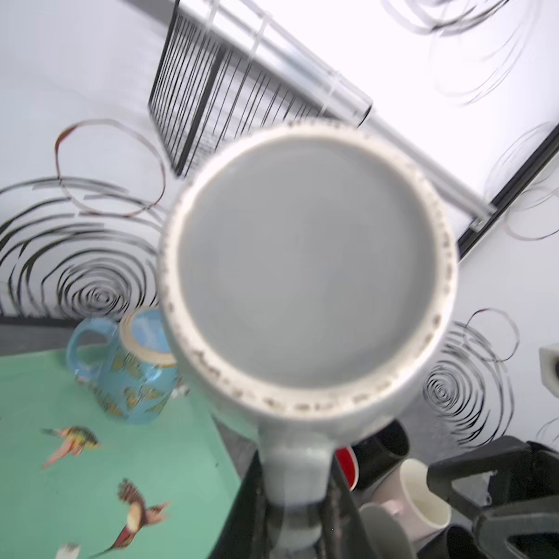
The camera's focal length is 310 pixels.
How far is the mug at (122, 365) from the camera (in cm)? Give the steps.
True size: about 11.9 cm
Edges: (113, 321), (134, 422)
Size in pixels = sqrt((134 - 113)^2 + (422 - 321)^2) = 103 px
Depth = focal length * true size / size in pixels = 310 * 11.9 / 103 = 35.8 cm
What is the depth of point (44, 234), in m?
0.402
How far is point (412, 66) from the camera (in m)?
0.456
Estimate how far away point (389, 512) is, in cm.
35.6
